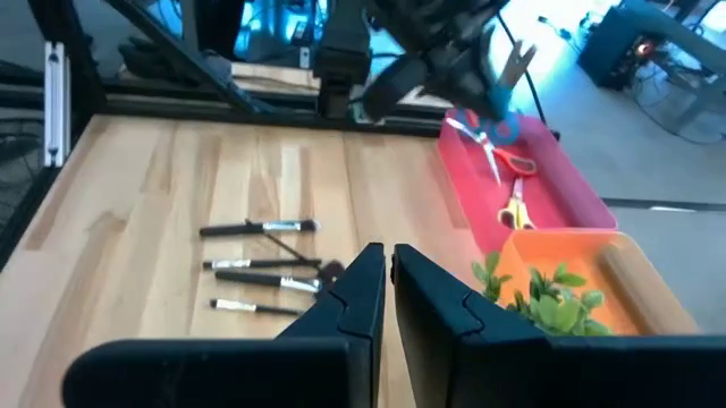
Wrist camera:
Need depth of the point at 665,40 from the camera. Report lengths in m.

2.91 metres

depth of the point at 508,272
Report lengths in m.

0.36 metres

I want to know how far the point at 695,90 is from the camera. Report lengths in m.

2.84 metres

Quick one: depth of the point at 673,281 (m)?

1.79 metres

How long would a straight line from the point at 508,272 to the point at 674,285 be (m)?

2.00 metres

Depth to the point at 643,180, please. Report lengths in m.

2.34 metres

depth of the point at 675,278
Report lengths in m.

1.80 metres

